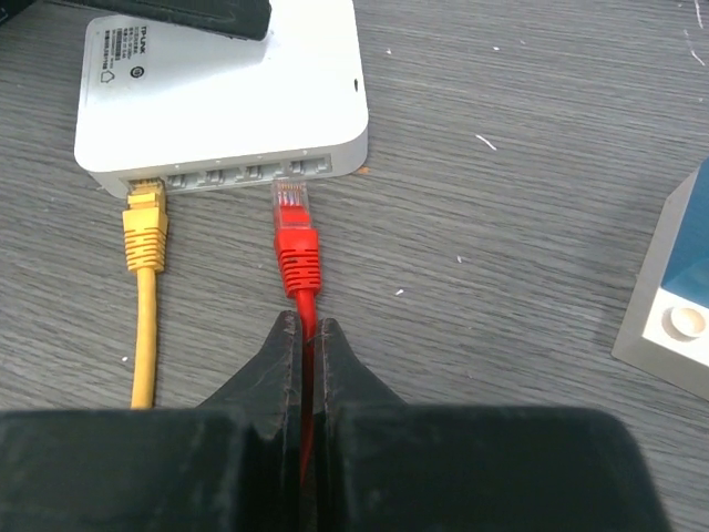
ok so pixel 655,112 and pixel 278,202, which one is further away from the camera in this shot
Answer: Pixel 655,112.
Pixel 28,356 is how far from pixel 655,112?
Answer: 24.3 centimetres.
What distance is pixel 253,130 from the camera at?
Answer: 16.1 centimetres.
Distance of pixel 132,233 from the lens?
Answer: 15.8 centimetres.
what is distance of pixel 39,264 to the camera
Answer: 16.7 centimetres.
